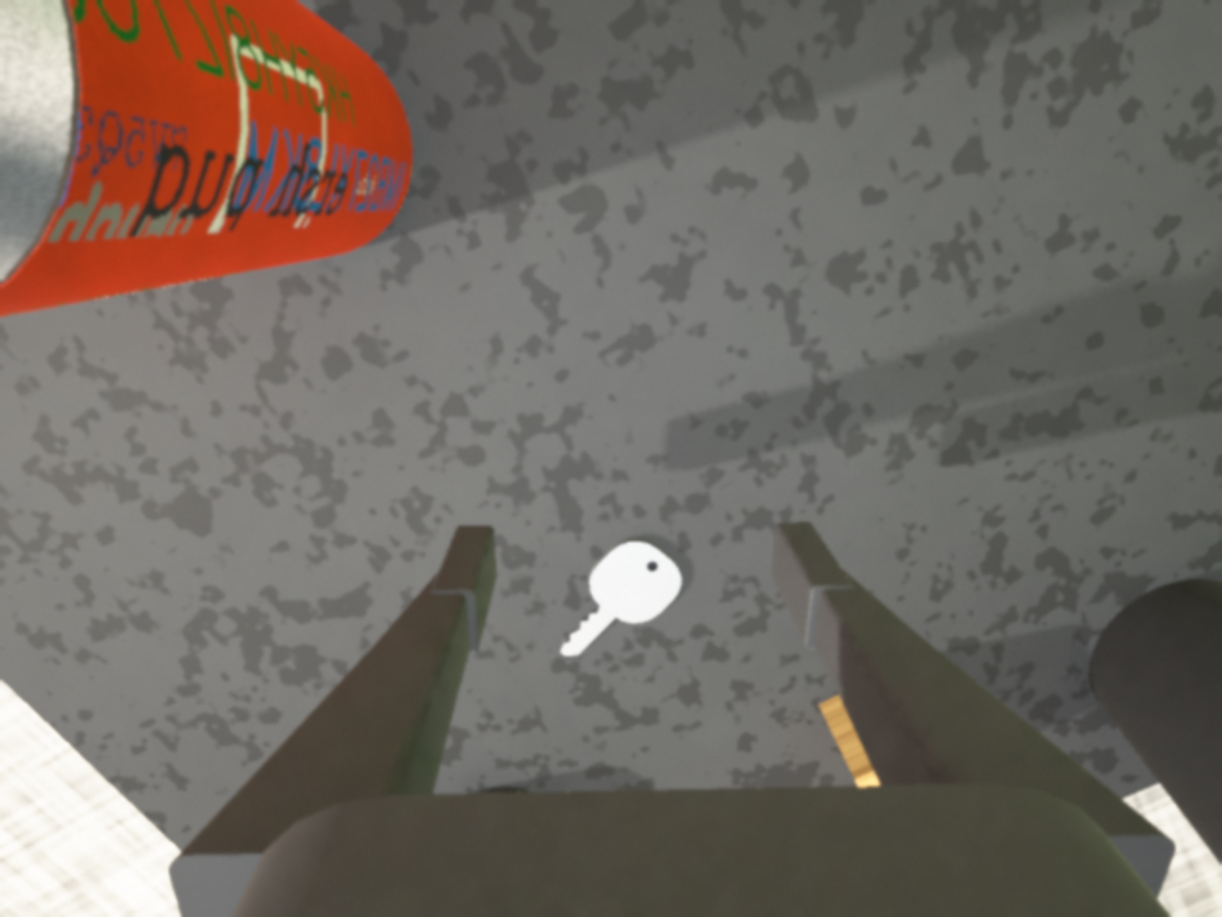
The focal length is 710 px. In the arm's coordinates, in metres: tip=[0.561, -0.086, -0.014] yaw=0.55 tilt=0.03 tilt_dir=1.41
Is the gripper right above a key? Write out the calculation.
Key: pixel (627, 589)
Spot straight below the gripper: (625, 491)
Offset right in the image ≈ 0.001 m
Offset up in the image ≈ -0.031 m
Image right, in the arm's axes = (cos(yaw), sin(yaw)) = (cos(0.55), sin(0.55)) = (0.853, 0.523)
Image up, in the arm's axes = (-sin(yaw), cos(yaw)) = (-0.523, 0.853)
Move = offset right × image right + offset up × image up = 0.001 × (0.853, 0.523) + (-0.031) × (-0.523, 0.853) = (0.017, -0.026) m
New position = tip + move = (0.561, -0.086) + (0.017, -0.026) = (0.578, -0.112) m
Distance to move = √(0.017² + (-0.026)²) = 0.031 m
Lined up (within 0.02 m)? 0.031 ≥ 0.02, so no
